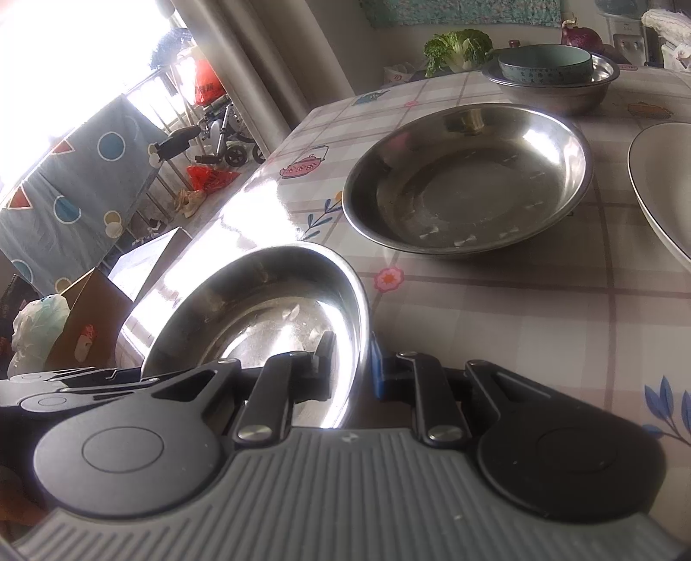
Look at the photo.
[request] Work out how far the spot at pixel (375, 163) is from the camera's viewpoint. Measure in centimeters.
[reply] Maybe 28.0 cm.
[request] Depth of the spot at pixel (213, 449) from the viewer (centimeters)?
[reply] Roughly 4.8 cm.
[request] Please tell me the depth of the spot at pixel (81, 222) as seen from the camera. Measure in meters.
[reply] Close to 1.560 m.
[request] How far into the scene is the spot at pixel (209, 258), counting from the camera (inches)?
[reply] I'd estimate 14.2 in.
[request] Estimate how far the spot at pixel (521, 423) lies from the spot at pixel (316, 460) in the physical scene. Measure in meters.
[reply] It's about 0.041 m.
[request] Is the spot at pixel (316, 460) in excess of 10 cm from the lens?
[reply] No.
